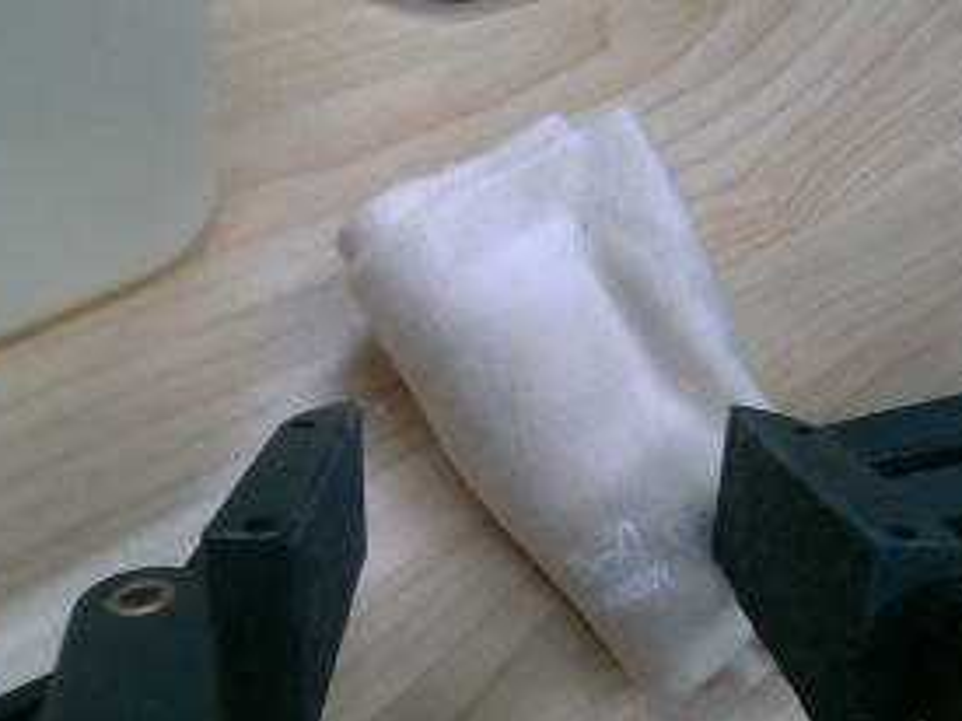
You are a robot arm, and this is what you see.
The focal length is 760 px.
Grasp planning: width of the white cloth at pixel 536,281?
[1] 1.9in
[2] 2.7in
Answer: 1
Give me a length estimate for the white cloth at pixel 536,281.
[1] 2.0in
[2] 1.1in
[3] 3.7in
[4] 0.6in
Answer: 3
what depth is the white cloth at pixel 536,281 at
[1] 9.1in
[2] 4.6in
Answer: 2
